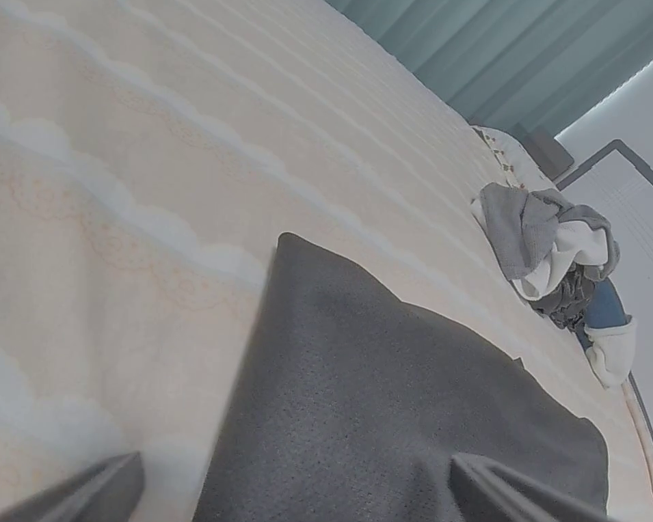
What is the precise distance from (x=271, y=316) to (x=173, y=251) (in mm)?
41

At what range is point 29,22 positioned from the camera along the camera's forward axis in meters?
0.125

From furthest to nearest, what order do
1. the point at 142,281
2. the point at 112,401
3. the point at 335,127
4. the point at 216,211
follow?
the point at 335,127 > the point at 216,211 > the point at 142,281 > the point at 112,401

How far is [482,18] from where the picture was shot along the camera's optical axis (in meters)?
1.245

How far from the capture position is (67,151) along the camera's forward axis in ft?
0.351

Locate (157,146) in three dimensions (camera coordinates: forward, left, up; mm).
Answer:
(139, 71, 50)

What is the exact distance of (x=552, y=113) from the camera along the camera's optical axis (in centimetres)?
151.6

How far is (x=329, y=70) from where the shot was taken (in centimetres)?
39.6

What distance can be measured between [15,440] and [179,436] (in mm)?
41

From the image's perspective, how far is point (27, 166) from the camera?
0.304 feet

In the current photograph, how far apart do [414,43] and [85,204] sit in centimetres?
159.6

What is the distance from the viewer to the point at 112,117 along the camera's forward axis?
0.428 ft

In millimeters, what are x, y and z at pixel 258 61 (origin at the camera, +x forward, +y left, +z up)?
(269, 53, 164)

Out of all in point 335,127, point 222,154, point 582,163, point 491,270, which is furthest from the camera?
point 582,163

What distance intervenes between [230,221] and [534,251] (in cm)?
37.8

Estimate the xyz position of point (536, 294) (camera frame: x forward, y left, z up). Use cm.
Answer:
(38.4, -24.6, -3.5)

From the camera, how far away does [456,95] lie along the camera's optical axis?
151.2cm

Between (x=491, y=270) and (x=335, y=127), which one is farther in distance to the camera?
(x=491, y=270)

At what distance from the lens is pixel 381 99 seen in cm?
48.1

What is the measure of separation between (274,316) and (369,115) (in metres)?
0.324

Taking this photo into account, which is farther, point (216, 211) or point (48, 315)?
point (216, 211)

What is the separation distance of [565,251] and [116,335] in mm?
469

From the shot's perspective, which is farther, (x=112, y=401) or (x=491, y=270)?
(x=491, y=270)
